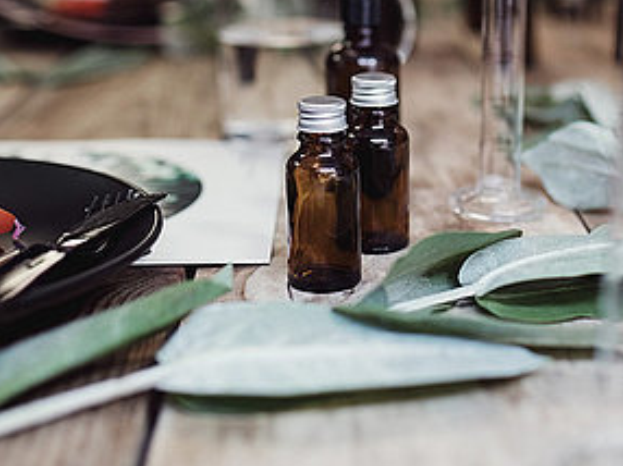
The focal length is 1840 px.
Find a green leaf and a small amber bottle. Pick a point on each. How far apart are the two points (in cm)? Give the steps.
Green leaf: at (314, 356), depth ≈ 62.3 cm
Small amber bottle: at (323, 203), depth ≈ 70.8 cm
Difference in the image plane ≈ 4.3 cm
Depth difference = 70.8 - 62.3 = 8.5 cm
Total distance = sqrt(difference in the image plane^2 + depth difference^2) = sqrt(4.3^2 + 8.5^2) = 9.5 cm
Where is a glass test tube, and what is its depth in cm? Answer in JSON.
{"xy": [504, 46], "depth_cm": 79.9}
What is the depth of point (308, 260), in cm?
71.6
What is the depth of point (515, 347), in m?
0.65
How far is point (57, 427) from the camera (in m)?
0.61
